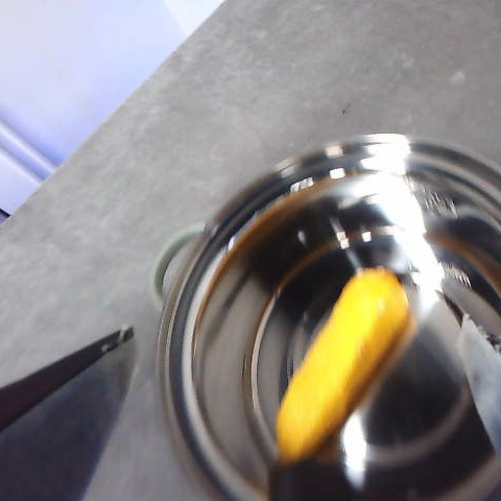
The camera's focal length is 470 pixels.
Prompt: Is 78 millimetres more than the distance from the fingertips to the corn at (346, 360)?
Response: no

